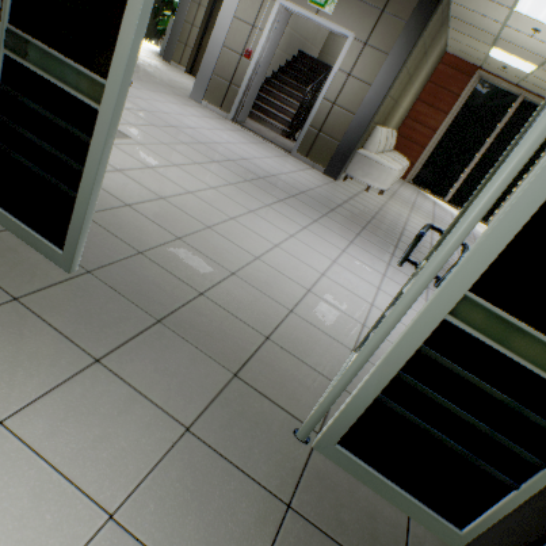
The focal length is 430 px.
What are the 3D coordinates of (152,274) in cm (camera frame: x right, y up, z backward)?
(-76, -1, -263)

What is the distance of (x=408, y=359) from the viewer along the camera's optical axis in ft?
5.87

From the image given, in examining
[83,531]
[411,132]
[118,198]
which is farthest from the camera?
[411,132]

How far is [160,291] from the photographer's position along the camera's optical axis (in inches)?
98.6

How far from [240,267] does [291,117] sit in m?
8.32

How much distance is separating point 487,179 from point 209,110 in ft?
24.5

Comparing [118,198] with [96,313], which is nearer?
[96,313]

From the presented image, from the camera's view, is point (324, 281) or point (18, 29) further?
point (324, 281)

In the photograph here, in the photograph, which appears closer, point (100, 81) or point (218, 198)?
point (100, 81)

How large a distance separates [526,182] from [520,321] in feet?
1.56

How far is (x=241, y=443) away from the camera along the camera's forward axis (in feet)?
5.93

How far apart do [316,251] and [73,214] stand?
9.10 ft

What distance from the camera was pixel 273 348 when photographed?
2567mm

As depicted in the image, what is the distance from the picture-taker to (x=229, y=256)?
3393 millimetres

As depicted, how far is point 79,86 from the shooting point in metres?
1.94

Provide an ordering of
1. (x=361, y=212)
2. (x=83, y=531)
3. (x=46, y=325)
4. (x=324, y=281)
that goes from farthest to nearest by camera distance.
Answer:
(x=361, y=212) → (x=324, y=281) → (x=46, y=325) → (x=83, y=531)

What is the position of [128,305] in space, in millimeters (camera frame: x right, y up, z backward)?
(-785, -179, -2241)

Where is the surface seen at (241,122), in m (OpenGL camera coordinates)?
(-0.71, 3.09, -9.32)

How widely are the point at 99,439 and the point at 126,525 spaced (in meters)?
0.33

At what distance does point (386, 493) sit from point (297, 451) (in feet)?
1.43

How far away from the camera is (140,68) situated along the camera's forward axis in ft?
31.2

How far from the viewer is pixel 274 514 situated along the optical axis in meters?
1.59

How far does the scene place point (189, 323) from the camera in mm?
2376
